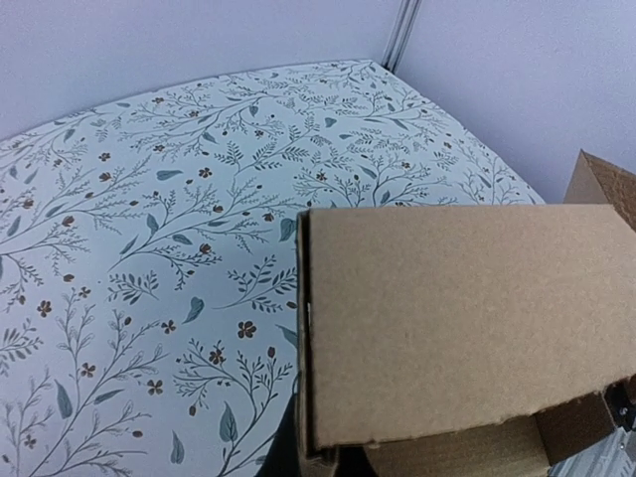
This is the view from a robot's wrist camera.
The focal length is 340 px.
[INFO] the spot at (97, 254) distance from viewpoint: 29.0cm
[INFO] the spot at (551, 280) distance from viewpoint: 6.2cm
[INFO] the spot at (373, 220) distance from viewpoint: 8.0cm
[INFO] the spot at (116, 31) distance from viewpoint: 37.6cm
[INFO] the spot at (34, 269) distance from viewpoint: 26.1cm
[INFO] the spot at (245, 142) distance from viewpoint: 43.5cm
